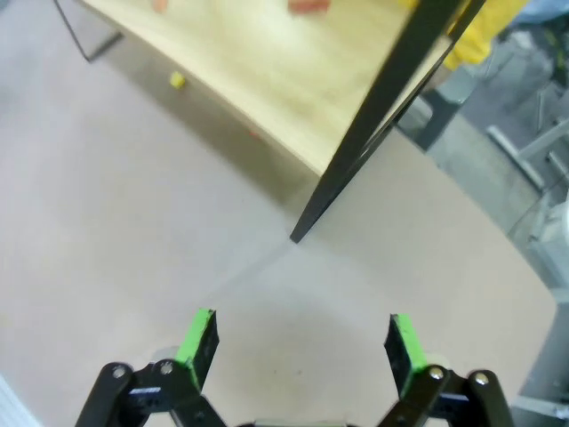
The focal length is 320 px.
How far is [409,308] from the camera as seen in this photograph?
0.31 m

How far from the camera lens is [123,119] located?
388mm

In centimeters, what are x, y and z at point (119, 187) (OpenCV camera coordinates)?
(-19.5, -4.4, 36.6)

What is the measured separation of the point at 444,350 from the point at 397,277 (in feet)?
0.33

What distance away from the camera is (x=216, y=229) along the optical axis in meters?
0.35

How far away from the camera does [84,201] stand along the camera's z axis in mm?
365

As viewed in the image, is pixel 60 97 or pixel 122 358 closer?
pixel 122 358

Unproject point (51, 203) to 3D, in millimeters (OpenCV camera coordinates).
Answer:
(-311, -27, 369)

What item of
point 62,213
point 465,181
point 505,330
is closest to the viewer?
point 505,330

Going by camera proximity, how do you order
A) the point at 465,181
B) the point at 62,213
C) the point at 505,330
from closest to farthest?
1. the point at 505,330
2. the point at 62,213
3. the point at 465,181

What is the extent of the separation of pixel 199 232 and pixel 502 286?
0.35m

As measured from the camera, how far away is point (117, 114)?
39.2 cm

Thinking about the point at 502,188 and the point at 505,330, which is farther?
the point at 502,188

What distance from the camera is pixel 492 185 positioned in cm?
123.6

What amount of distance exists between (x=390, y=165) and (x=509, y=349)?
0.26 m

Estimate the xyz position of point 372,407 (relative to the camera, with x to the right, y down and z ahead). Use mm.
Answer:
(98, 193, 292)

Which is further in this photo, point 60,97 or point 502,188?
point 502,188

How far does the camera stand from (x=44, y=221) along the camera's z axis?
363 mm

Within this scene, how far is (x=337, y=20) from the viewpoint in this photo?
0.21 metres

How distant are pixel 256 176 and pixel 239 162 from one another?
0.03 meters

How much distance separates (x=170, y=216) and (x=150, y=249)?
0.142 feet

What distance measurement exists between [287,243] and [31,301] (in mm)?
352

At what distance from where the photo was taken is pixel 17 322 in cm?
33.3
